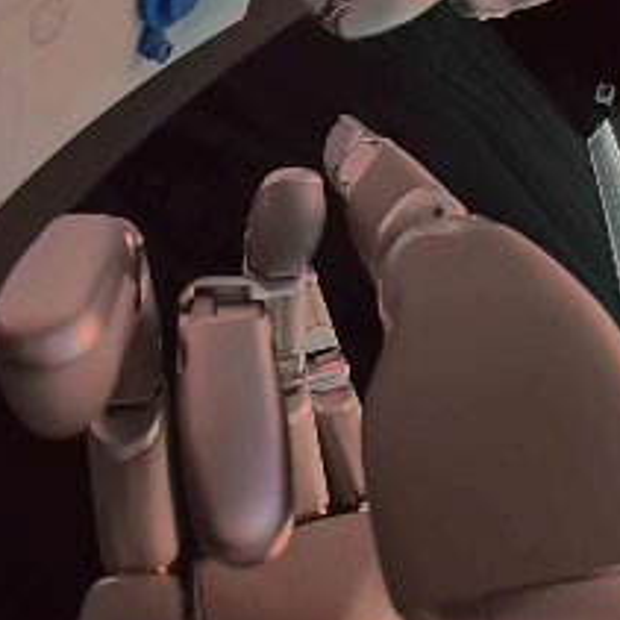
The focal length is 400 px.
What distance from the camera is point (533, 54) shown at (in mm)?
2352

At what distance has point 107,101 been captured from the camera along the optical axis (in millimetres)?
270

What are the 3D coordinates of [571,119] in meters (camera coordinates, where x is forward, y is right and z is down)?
(2.544, 2.067, -1.240)

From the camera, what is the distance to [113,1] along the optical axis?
0.682ft

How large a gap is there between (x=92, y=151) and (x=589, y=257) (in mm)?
2192

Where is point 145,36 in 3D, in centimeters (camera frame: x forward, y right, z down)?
(25.4, -12.7, -15.5)

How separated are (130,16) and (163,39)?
0.03 meters

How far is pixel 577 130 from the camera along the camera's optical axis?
2.58 metres

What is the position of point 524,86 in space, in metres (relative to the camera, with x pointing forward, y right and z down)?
(2.134, 1.360, -1.175)

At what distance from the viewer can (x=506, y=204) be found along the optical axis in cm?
141.4

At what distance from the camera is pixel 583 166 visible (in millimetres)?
2290

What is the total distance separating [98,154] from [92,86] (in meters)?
0.08

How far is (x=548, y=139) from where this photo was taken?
2018 mm

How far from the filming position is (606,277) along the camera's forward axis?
5.922 feet

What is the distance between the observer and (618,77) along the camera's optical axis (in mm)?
2220
